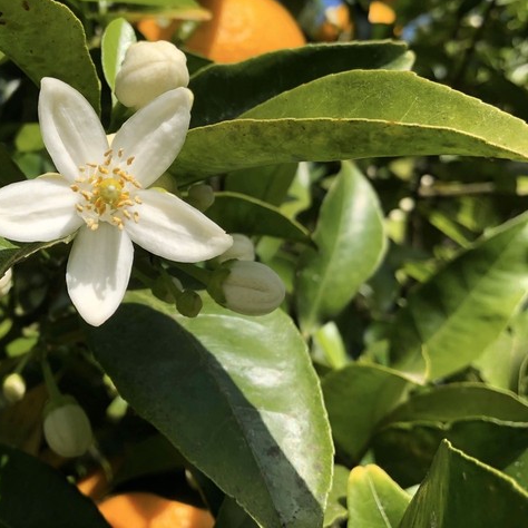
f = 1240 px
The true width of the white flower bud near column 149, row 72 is 10 mm.
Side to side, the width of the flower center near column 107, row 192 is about 13 mm.
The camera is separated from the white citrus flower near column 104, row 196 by 221 mm.
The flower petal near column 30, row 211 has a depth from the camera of 214 mm.
